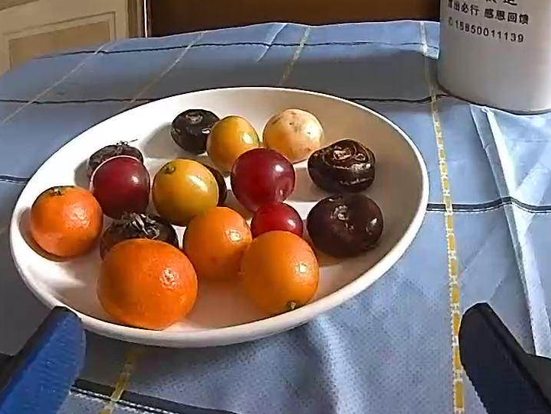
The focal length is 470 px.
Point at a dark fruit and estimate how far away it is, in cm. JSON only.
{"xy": [344, 224], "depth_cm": 24.6}
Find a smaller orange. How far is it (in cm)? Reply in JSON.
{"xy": [217, 241], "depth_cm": 23.2}
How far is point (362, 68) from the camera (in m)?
0.509
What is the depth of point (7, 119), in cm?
49.6
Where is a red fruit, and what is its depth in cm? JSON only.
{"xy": [263, 176], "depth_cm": 27.6}
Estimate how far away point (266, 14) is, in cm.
119.1
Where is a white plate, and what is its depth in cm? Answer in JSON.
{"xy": [404, 169], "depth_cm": 28.5}
